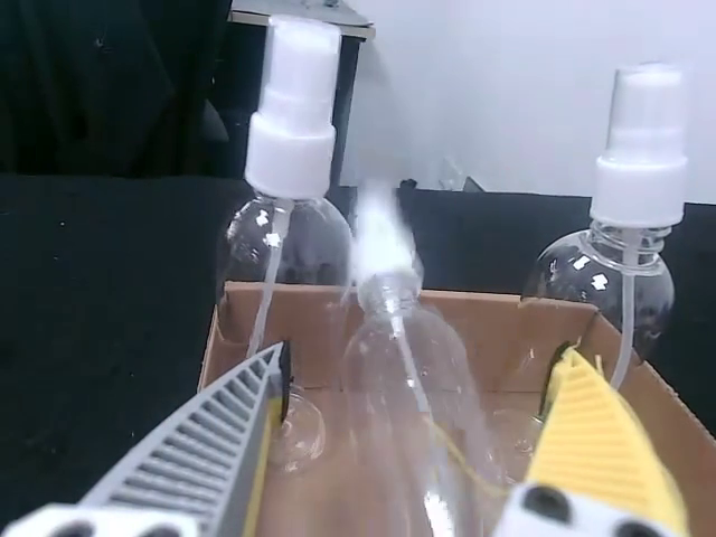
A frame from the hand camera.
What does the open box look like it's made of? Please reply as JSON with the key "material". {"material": "cardboard"}
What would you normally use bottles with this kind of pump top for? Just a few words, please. spraying liquids
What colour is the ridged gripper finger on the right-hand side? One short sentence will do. The gripper finger on the right is yellow.
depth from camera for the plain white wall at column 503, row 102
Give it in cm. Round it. 123 cm
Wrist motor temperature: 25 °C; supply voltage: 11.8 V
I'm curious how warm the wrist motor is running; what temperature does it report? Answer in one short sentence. The wrist motor reports a temperature of 25 °C.
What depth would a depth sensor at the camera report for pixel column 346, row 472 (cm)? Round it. 19 cm
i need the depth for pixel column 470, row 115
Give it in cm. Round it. 137 cm
